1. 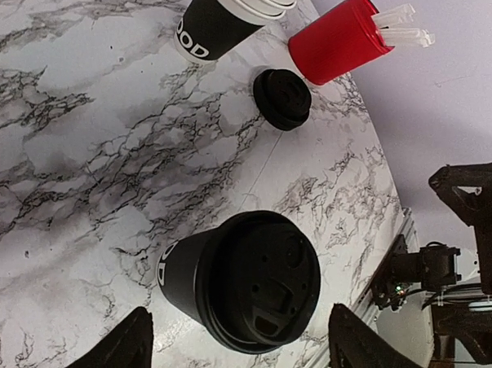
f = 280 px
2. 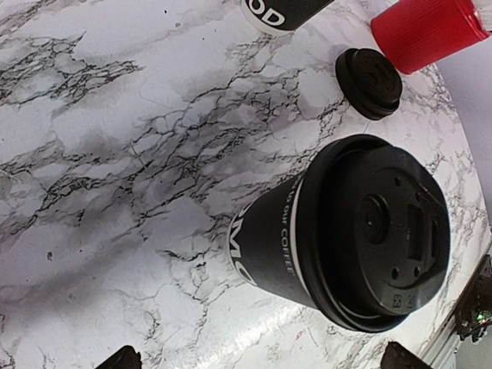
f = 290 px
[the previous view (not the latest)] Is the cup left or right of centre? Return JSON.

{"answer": "right"}

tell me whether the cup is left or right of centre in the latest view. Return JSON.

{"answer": "right"}

